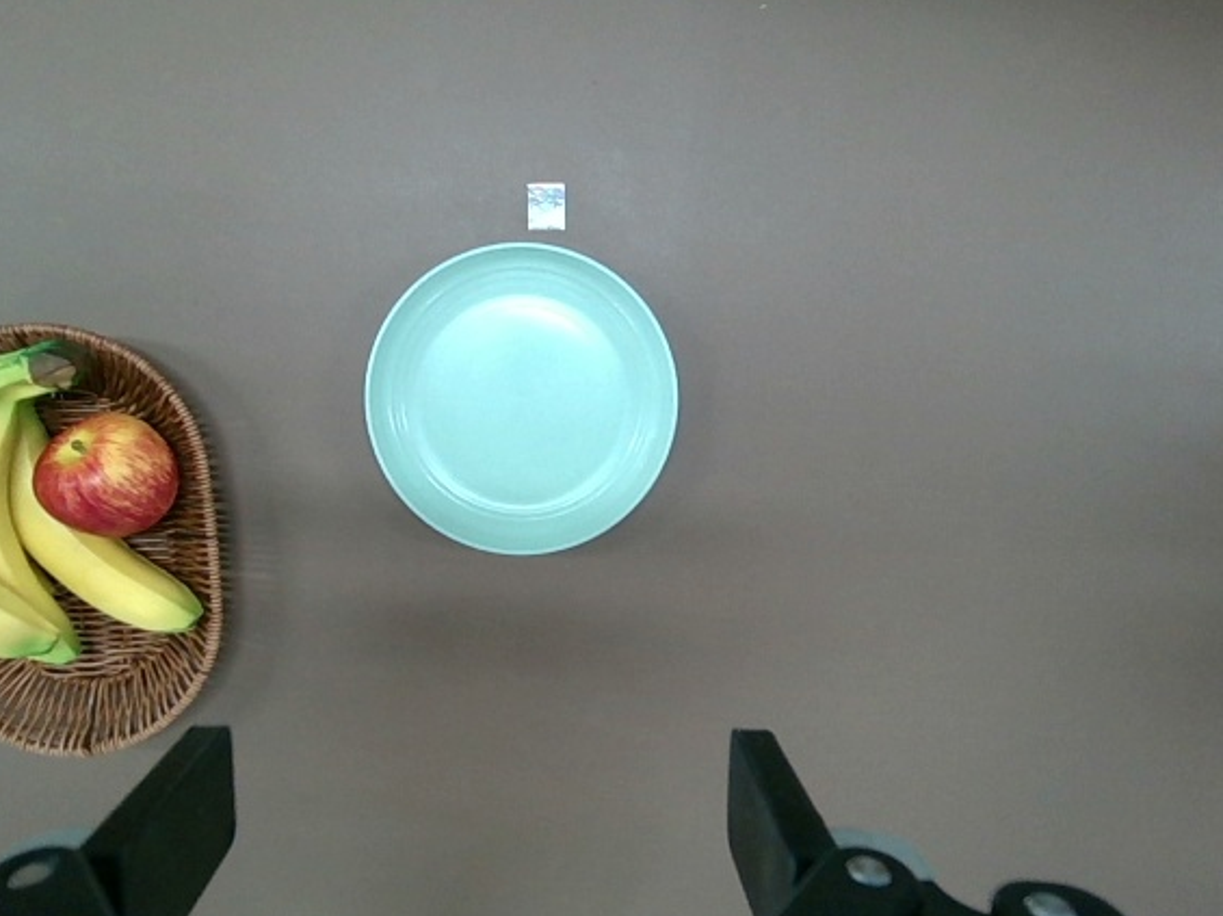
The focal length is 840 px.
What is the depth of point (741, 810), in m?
0.142
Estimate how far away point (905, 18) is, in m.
0.530
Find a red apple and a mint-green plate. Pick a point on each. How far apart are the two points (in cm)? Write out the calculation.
Red apple: at (104, 473), depth ≈ 48.4 cm
Mint-green plate: at (522, 388), depth ≈ 54.8 cm
Offset across the image ≈ 24.7 cm
Depth offset = 54.8 − 48.4 = 6.4 cm
Distance = √(offset across the image² + depth offset²) = √(24.7² + 6.4²) = 25.5 cm
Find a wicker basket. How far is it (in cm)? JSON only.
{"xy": [133, 678], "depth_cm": 55.9}
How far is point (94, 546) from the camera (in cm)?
51.4
